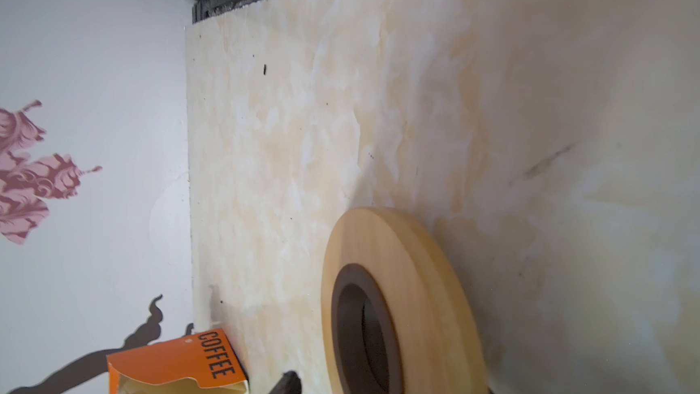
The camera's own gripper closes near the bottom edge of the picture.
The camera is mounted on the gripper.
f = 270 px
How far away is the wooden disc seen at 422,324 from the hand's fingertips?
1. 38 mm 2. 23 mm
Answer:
1. 38 mm
